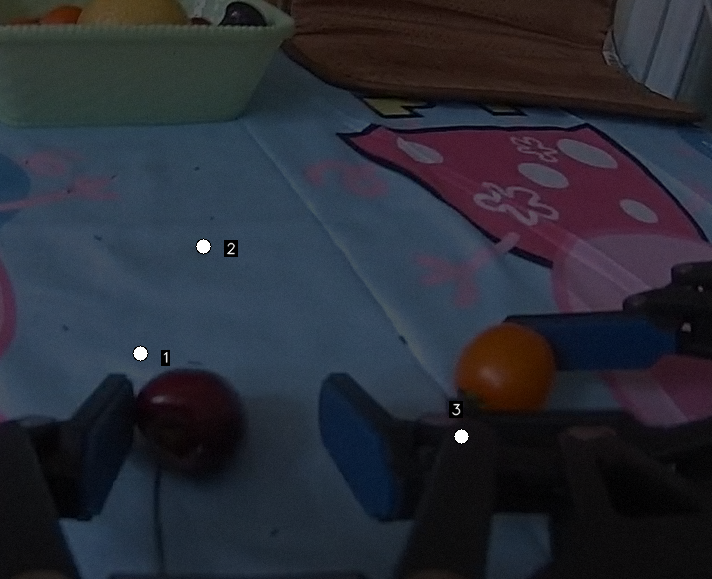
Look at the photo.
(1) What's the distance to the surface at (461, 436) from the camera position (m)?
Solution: roughly 0.102 meters
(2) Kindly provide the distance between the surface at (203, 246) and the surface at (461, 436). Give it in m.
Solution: roughly 0.153 meters
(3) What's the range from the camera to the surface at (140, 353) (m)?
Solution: roughly 0.183 meters
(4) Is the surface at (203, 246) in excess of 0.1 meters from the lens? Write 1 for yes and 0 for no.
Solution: 1
